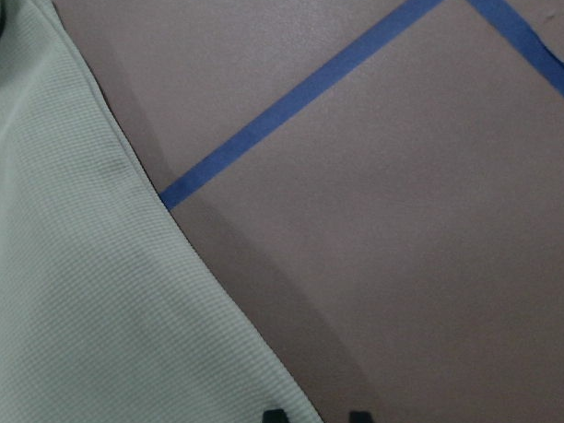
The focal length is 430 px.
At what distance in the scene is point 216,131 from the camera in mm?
194

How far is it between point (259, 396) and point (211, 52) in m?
0.153

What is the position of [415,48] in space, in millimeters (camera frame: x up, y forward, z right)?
(67, 175, 55)

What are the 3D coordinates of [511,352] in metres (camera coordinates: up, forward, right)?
(-0.049, 0.149, 0.080)

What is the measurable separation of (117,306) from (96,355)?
0.020 m

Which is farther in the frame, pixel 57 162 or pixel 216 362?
pixel 57 162

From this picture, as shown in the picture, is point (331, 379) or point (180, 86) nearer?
point (331, 379)

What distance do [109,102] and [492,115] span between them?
0.577 ft

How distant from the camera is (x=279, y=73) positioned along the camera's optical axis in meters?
0.190

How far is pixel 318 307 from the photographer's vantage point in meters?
0.170

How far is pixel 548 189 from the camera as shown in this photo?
0.154 meters

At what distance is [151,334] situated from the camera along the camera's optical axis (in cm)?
16.7

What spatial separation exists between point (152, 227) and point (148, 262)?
0.053ft

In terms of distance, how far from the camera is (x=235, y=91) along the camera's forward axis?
0.195 m

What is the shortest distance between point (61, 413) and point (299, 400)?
0.095m

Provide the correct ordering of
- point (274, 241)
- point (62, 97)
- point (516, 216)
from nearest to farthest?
point (516, 216)
point (274, 241)
point (62, 97)

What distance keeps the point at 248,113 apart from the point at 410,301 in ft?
0.345

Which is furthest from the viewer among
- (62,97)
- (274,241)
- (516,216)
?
(62,97)

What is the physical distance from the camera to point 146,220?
182mm

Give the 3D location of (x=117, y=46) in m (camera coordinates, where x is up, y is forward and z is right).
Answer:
(0.085, 0.217, -0.085)

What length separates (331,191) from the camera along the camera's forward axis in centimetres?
17.5

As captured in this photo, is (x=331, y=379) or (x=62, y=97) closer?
(x=331, y=379)

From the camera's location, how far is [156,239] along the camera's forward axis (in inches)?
6.97
